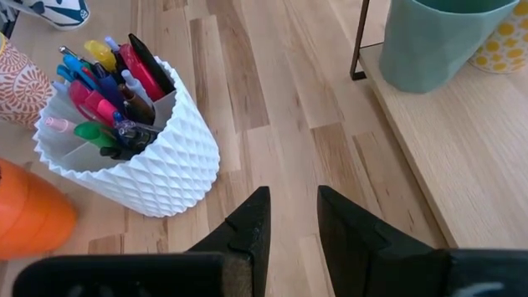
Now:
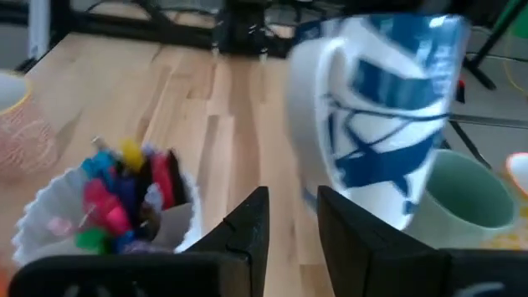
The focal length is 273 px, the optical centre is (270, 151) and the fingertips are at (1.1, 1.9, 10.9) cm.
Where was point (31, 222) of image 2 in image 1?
[44, 134]
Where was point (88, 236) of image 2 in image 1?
[86, 127]
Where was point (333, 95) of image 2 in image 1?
out of view
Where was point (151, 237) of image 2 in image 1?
[145, 121]
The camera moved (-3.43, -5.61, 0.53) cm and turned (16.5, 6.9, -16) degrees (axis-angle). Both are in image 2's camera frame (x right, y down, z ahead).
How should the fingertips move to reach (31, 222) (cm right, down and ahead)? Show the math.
Match in image 1: (44, 134)
Lens distortion: small
Without the rotation = (44, 134) rotated by (-16.5, -6.9, 16) degrees = (-10, 141)
Parallax in y = 141 - 222 = -81 px
Pixels from centre = 141 - 151 = -10 px
Depth = (focal length · move down - pixels from centre · move ahead) / parallax = (273 · (-5.61) - (-10) · 0.53) / (-81) = (-1531.53 - (-5.3)) / (-81) = -1526.23 / (-81) = 18.8 cm
Right of the camera ≈ -16.7 cm
Down from the camera ≈ 5.0 cm
Offset = (right, down, depth) - fingertips = (-16.7, 5.0, 18.8) - (1.1, 1.9, 10.9) = (-17.8, 3.1, 7.9) cm
Between the fingers? no
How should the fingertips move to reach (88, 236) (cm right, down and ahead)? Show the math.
Match in image 1: (86, 127)
Lens distortion: small
Without the rotation = (86, 127) rotated by (-16.5, -6.9, 16) degrees = (41, 147)
Parallax in y = 147 - 236 = -89 px
Pixels from centre = 147 - 151 = -4 px
Depth = (focal length · move down - pixels from centre · move ahead) / parallax = (273 · (-5.61) - (-4) · 0.53) / (-89) = (-1531.53 - (-2.12)) / (-89) = -1529.41 / (-89) = 17.2 cm
Right of the camera ≈ -11.7 cm
Down from the camera ≈ 5.4 cm
Offset = (right, down, depth) - fingertips = (-11.7, 5.4, 17.2) - (1.1, 1.9, 10.9) = (-12.8, 3.5, 6.3) cm
Between the fingers? no
